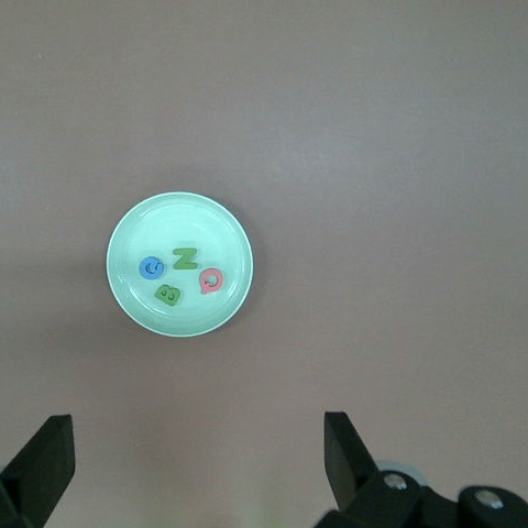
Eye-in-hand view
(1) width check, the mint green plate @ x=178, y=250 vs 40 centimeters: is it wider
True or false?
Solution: false
